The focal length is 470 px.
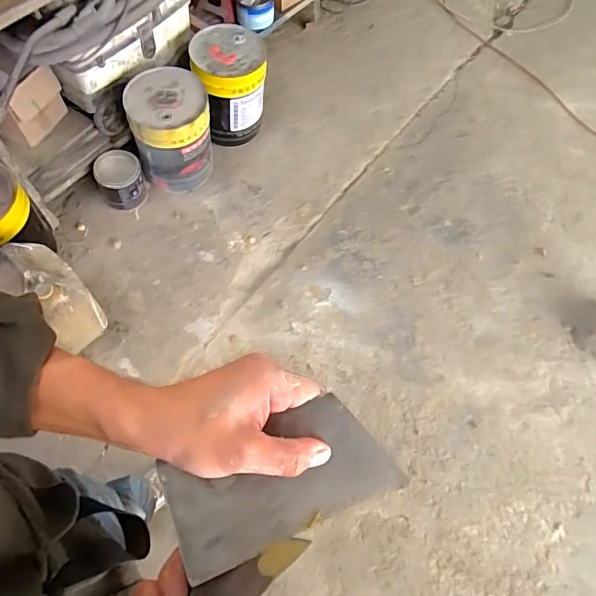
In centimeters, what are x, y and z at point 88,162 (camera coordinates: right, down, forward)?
(-71.5, -46.4, 153.0)

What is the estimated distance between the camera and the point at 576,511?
4.427ft

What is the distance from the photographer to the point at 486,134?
1917mm

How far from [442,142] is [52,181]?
1.475 metres

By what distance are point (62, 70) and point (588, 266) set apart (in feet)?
5.843

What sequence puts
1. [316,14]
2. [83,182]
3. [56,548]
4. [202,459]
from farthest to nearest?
[316,14]
[83,182]
[56,548]
[202,459]

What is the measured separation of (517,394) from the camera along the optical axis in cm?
148.8

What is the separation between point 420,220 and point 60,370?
5.310 feet

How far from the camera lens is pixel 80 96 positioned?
1414 millimetres

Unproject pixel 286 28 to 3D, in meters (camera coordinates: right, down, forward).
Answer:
(-0.057, -1.224, 2.065)

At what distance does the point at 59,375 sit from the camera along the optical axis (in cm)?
29.1

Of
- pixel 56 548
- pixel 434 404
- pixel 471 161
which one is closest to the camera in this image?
pixel 56 548

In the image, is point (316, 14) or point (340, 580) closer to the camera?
point (340, 580)

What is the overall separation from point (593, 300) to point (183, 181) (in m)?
1.446

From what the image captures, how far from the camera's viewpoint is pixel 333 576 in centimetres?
124.7

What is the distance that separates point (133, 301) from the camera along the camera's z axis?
61.79 inches

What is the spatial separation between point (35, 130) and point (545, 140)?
1.808 m

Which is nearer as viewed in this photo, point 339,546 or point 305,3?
point 339,546

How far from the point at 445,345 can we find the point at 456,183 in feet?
2.198

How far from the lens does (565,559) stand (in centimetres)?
130.5

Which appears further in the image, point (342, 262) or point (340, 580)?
point (342, 262)

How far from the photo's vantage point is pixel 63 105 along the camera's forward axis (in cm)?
147.8

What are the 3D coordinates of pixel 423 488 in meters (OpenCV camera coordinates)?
(0.342, 0.521, 1.362)
